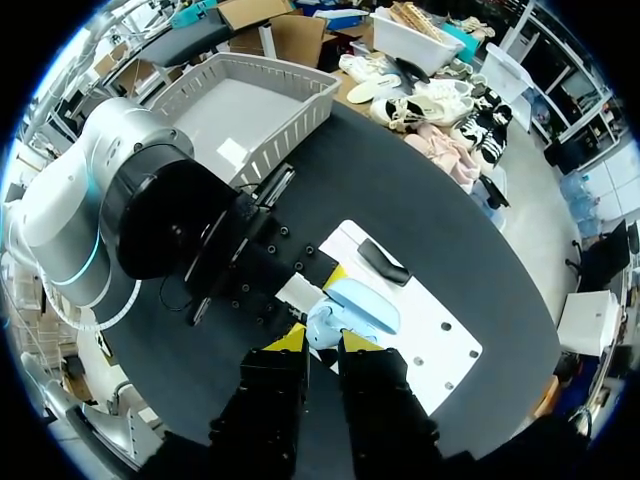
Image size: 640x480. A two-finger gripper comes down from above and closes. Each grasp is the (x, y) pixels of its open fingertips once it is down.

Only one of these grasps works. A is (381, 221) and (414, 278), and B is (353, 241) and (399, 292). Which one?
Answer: B

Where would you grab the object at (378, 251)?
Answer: [[373, 286], [389, 244]]

